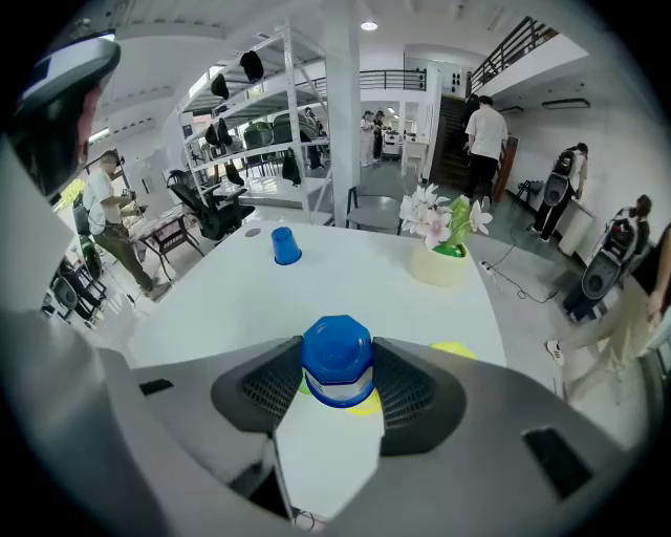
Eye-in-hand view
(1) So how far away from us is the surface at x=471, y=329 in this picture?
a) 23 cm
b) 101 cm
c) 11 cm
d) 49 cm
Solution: a)
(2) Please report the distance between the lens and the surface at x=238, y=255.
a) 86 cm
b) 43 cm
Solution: b)
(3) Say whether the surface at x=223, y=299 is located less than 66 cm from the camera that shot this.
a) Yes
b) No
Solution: a)
